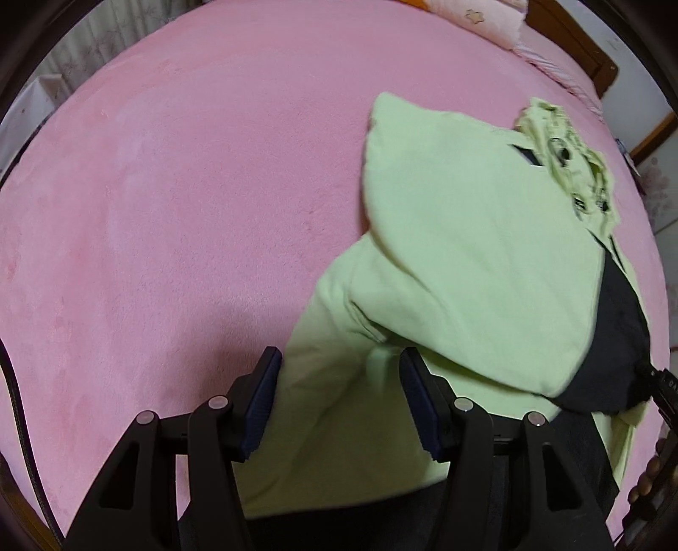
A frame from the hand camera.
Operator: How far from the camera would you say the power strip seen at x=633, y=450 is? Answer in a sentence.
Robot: This photo doesn't show any power strip.
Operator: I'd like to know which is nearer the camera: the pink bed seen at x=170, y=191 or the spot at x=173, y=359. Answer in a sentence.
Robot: The spot at x=173, y=359 is nearer the lens.
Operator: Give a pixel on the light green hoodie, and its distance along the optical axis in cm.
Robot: x=466, y=237, 14.0 centimetres
